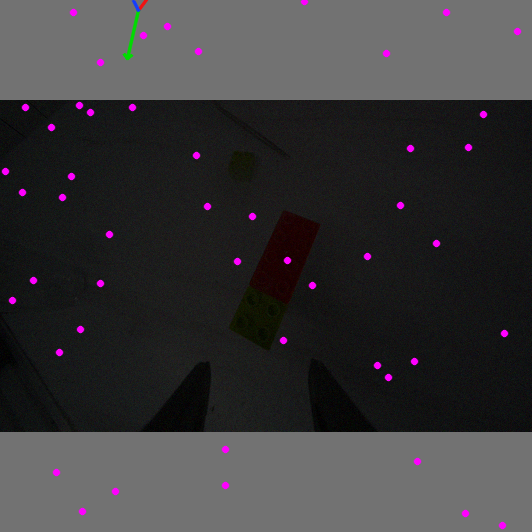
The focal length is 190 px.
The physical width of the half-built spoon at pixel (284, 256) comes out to 1.2 inches.
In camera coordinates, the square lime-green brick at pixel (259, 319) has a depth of 5.0 inches.
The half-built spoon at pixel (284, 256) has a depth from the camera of 5.5 inches.
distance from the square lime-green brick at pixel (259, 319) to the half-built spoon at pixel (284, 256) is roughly 1.8 inches
